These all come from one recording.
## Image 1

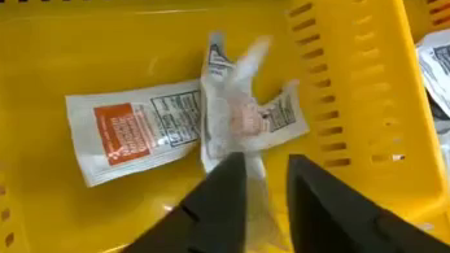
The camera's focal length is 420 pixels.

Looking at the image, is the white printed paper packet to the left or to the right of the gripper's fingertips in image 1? left
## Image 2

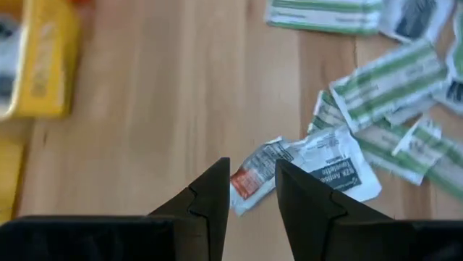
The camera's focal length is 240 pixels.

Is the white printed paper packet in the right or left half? right
